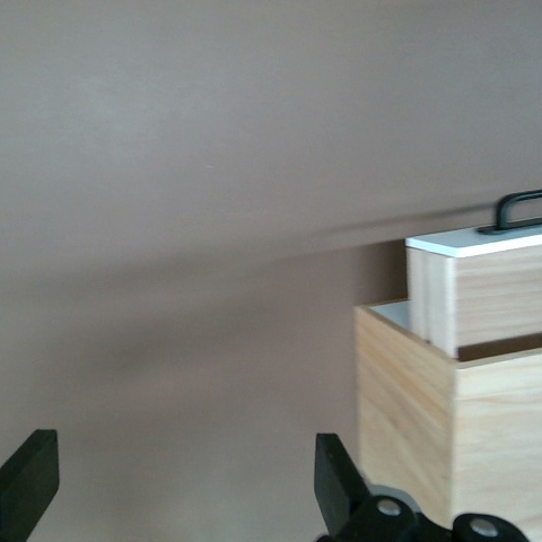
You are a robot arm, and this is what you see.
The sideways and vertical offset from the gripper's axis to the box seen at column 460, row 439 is 239 millimeters right and 112 millimeters down.
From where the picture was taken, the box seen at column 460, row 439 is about 407 millimeters away.
